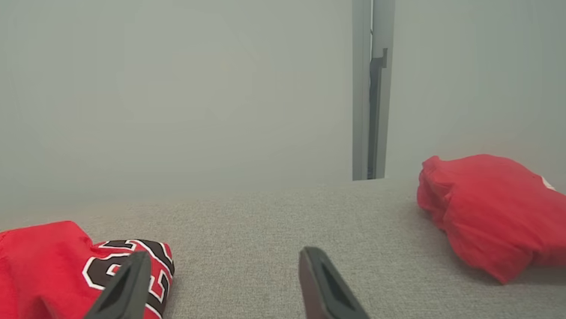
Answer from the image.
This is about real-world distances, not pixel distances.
line length point 427,129 to point 255,17: 40.9 cm.
Euclidean distance point 536,167 to point 261,196: 65.6 cm.
farther-by point 427,129 vs point 261,196: 32.8 cm.
farthest of point 498,162 and point 276,141: Point 276,141.
depth reading for point 255,17: 75.0 cm.
3D distance between point 276,141 and point 498,162: 47.1 cm.
